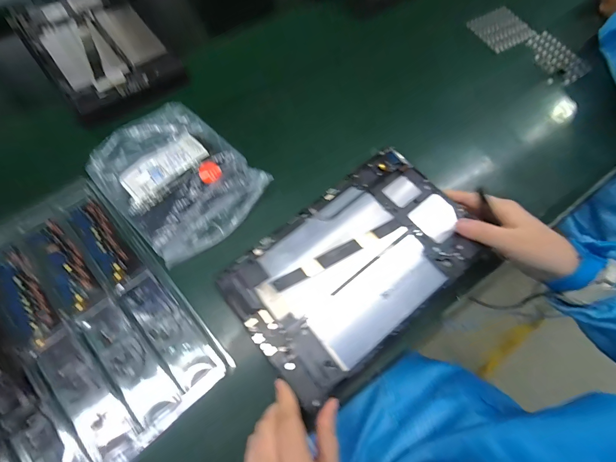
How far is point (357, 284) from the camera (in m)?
0.287
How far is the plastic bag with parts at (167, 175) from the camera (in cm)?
33.9
